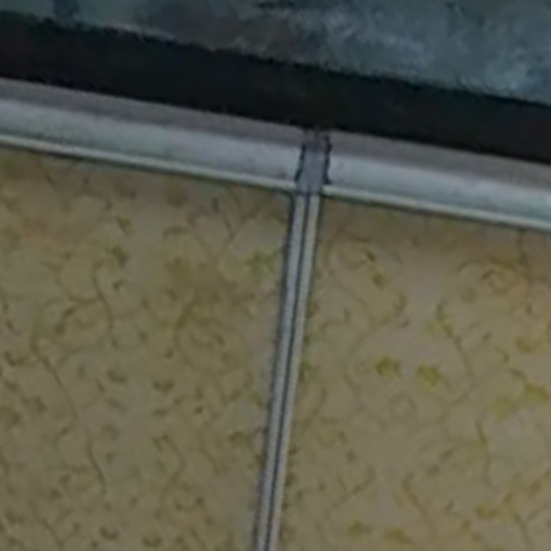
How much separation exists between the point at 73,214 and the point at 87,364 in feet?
0.318

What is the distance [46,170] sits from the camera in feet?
2.189

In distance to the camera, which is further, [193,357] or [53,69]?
[193,357]

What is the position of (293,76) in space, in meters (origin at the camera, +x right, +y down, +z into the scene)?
(0.009, -0.093, 0.588)

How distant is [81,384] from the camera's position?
737 millimetres

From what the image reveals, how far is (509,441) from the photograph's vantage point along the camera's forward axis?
0.701m

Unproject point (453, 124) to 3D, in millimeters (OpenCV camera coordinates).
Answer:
(84, -72, 593)

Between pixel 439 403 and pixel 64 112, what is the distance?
10.02 inches

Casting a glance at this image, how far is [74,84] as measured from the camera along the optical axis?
634mm

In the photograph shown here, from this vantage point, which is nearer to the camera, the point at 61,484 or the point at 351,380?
the point at 351,380

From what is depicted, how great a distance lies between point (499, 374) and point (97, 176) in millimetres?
239

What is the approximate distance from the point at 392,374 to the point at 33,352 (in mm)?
208

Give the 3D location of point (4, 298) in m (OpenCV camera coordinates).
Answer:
(-0.151, 0.013, 0.716)

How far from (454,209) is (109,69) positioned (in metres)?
0.184

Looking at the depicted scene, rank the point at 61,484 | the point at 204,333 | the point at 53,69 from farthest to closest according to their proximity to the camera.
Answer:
the point at 61,484 → the point at 204,333 → the point at 53,69

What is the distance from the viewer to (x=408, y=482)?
72.7 cm

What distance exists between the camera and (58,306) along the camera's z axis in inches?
28.15

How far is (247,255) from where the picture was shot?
667 mm

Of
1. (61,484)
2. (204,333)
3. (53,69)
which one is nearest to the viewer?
(53,69)

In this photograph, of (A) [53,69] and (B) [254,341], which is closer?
(A) [53,69]

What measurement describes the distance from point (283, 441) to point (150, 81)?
9.03 inches

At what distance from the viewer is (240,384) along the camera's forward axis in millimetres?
713

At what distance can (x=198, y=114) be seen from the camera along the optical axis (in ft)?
2.062
